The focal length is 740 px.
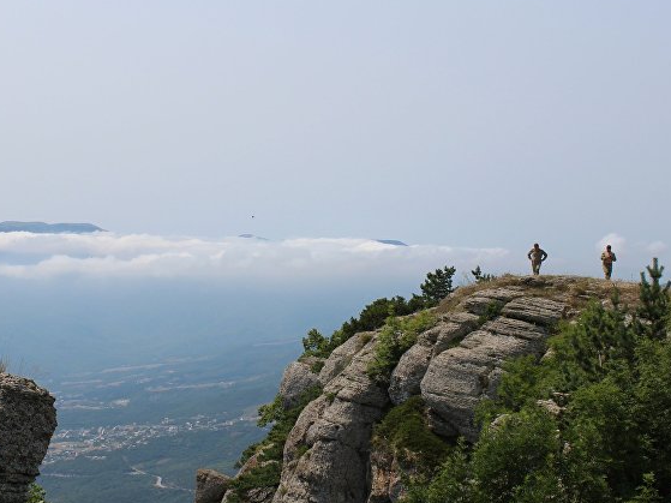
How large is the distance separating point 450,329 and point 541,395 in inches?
403

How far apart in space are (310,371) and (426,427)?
17.8 metres

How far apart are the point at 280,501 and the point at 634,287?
2180 centimetres

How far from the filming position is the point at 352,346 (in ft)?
159

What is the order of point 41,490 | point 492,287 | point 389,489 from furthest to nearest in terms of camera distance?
1. point 492,287
2. point 389,489
3. point 41,490

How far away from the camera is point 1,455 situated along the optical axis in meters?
17.0

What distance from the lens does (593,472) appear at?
2239cm

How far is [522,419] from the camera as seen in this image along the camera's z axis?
2345 cm

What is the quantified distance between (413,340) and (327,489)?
9429 mm

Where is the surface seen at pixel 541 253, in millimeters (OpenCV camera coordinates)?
(12712, 151, 46601)

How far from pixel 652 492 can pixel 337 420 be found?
63.0 ft

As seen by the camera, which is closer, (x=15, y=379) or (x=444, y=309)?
(x=15, y=379)

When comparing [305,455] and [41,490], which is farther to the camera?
[305,455]

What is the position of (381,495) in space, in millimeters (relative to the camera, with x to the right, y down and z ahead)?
(2171, 11708, 35812)

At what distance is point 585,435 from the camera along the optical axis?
2207 centimetres

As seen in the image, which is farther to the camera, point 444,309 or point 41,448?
point 444,309

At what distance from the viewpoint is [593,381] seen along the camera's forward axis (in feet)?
93.2

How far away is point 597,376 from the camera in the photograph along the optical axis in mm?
28363

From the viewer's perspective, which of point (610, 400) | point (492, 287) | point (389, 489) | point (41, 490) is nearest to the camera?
point (41, 490)

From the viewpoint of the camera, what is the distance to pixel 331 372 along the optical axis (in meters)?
47.8

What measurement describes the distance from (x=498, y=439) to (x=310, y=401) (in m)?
25.4

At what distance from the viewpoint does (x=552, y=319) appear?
38.2 m

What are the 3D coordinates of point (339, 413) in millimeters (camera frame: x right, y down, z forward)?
(172, 8586, 39360)
